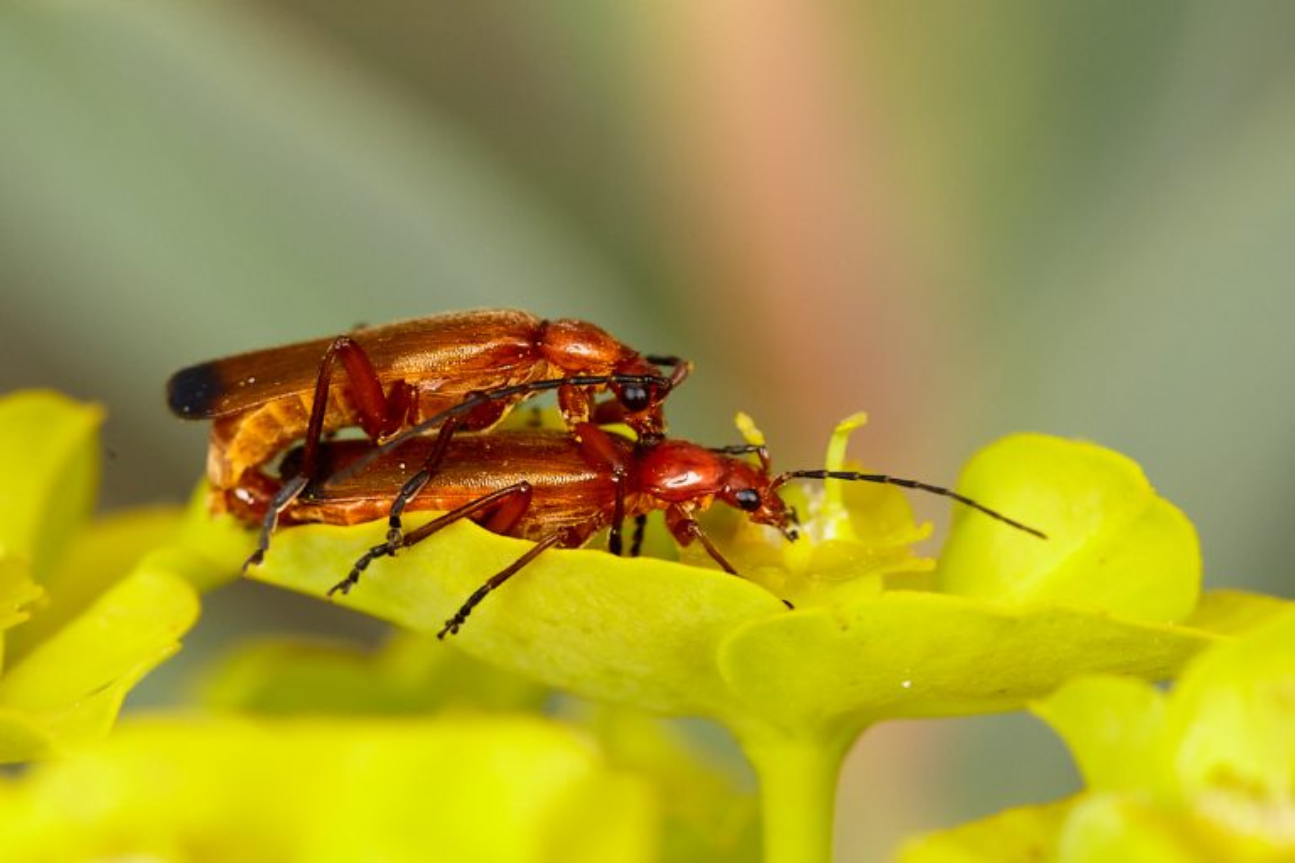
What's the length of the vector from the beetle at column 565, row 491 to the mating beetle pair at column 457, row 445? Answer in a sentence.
The Euclidean distance from the beetle at column 565, row 491 to the mating beetle pair at column 457, row 445 measures 0.2 cm.
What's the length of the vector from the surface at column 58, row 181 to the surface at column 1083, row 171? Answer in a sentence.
The Euclidean distance from the surface at column 58, row 181 to the surface at column 1083, row 171 measures 2.2 cm.
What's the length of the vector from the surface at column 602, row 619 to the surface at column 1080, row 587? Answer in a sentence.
The Euclidean distance from the surface at column 602, row 619 to the surface at column 1080, row 587 measures 0.7 cm.
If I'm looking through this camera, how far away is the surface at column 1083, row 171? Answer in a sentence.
Seen from the camera, the surface at column 1083, row 171 lies at a depth of 6.3 cm.
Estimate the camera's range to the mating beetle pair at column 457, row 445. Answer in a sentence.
In this image, the depth of the mating beetle pair at column 457, row 445 is roughly 4.7 cm.
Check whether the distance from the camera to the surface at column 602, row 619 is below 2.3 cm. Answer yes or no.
no
